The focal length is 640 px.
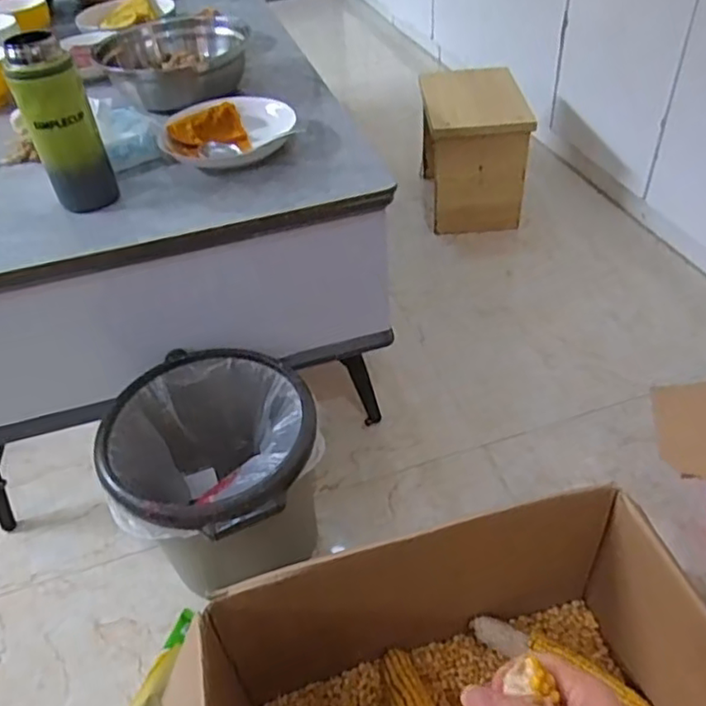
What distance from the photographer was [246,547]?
90.3cm

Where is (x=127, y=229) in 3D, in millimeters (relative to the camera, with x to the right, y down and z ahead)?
(-282, -154, 804)

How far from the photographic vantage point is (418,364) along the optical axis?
1.258m

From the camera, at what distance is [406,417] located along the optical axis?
1.163 meters

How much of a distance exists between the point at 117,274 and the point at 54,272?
0.268 metres

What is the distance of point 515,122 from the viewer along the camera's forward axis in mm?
1349

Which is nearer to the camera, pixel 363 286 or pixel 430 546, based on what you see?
pixel 430 546

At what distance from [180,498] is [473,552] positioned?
396mm

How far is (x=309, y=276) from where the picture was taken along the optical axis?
1127mm

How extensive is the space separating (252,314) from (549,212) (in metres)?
0.838

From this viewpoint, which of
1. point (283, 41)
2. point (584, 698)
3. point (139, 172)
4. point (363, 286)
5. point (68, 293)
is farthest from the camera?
point (283, 41)

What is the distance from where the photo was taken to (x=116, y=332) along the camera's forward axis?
1068mm

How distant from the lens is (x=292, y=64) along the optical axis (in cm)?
116.9

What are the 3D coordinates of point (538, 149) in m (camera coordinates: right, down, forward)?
(0.512, -0.562, 1.775)

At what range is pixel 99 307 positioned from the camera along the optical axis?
1.042 meters

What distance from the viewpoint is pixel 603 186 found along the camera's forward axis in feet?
5.408

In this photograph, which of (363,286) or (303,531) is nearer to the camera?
(303,531)

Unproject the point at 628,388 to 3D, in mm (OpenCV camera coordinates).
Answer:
(503, 64, 1173)

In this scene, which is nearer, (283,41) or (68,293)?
(68,293)

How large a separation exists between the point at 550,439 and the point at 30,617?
86.5 centimetres

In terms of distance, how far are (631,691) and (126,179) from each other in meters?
0.908

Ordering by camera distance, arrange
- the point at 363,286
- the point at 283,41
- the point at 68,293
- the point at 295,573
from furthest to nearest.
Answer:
1. the point at 283,41
2. the point at 363,286
3. the point at 68,293
4. the point at 295,573

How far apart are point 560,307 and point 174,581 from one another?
0.916 meters
